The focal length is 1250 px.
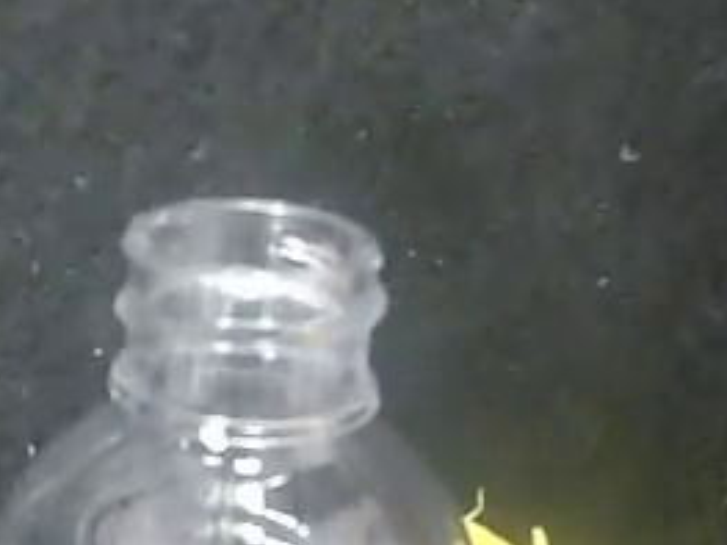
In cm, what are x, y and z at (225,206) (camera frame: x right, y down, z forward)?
(-1.4, -0.7, 12.5)

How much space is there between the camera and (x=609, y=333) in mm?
137

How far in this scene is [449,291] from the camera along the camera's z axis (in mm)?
133

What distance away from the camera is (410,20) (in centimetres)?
12.6

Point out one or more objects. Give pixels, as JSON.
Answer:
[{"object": "open bottle", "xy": [247, 333]}]

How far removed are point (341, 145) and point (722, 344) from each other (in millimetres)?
47

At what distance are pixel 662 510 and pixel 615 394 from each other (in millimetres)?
15

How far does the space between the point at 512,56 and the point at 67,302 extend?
0.050 m

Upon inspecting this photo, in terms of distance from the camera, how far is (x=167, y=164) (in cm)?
12.5

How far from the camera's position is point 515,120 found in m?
0.130

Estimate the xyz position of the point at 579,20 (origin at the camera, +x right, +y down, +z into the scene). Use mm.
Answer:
(21, -24, 129)

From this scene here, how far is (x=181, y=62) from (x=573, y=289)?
1.85 inches

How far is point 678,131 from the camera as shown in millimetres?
133

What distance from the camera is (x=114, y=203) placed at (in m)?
0.125

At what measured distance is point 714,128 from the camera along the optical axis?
0.134 metres
